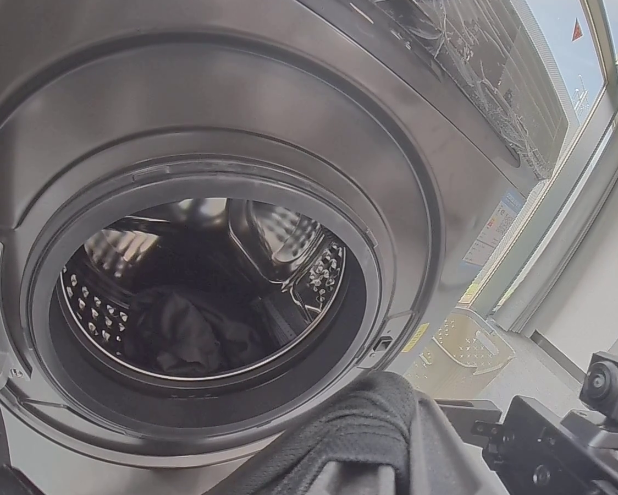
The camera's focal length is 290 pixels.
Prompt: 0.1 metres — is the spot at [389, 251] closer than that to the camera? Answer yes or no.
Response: No.

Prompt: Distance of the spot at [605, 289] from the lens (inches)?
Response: 50.3

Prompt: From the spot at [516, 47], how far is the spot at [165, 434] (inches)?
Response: 20.4

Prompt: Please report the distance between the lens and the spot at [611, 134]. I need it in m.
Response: 1.171

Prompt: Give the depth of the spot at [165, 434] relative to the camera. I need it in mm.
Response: 285

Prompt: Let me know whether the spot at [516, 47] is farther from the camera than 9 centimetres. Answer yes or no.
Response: Yes.

